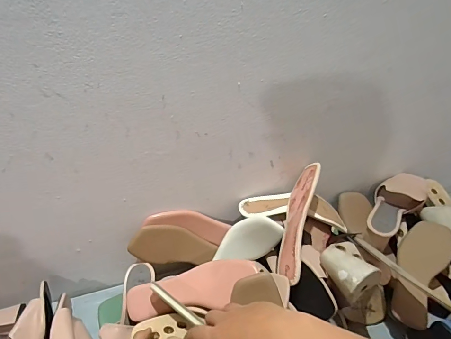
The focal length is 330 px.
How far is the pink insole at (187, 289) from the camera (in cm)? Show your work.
Opposite edges: (127, 293), (260, 271)
Physical span ≈ 23.7 cm
Span in pixels = √((260 − 127)² + (293 − 271)²) = 135 px
Depth = focal length × physical span / span in pixels = 330 × 23.7 / 135 = 57.9 cm
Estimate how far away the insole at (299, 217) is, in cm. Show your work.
Opposite edges: (314, 162), (290, 284)
Physical span ≈ 23.2 cm
Span in pixels = √((314 − 290)² + (284 − 162)²) = 124 px
Depth = focal length × physical span / span in pixels = 330 × 23.2 / 124 = 61.7 cm
